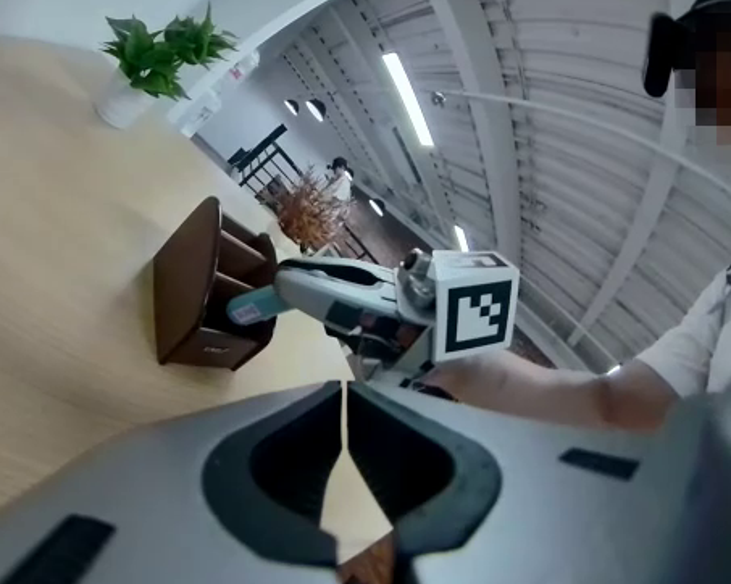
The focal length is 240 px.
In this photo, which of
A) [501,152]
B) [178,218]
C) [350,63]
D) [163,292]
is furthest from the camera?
[350,63]

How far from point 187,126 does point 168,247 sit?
6.210ft

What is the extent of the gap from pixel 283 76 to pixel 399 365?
534.6cm

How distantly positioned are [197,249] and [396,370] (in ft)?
0.705

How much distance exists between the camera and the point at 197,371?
0.220 meters

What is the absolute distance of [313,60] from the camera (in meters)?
3.251

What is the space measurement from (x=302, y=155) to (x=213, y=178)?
4444 mm

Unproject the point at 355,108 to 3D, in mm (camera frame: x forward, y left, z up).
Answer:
(3724, 132, 3344)

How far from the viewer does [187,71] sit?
67.6 centimetres

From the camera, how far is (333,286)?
182mm

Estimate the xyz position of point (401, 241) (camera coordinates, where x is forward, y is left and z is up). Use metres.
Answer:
(4.321, -0.649, 0.912)

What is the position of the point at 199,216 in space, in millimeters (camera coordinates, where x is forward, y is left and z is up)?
(226, 184, 80)

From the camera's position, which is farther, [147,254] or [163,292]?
[147,254]

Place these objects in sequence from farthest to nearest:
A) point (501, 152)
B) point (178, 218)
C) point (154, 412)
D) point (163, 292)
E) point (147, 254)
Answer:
point (501, 152), point (178, 218), point (147, 254), point (163, 292), point (154, 412)

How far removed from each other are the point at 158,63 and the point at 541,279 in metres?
4.615

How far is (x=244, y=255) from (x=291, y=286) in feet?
0.416

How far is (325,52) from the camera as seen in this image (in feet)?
10.375

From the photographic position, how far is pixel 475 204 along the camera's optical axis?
3.668 metres

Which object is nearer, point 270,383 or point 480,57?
point 270,383

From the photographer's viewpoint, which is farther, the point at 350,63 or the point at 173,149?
the point at 350,63

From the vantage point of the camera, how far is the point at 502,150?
2065 mm

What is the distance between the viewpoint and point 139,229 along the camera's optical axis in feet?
0.788

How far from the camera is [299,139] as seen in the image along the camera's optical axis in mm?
4105
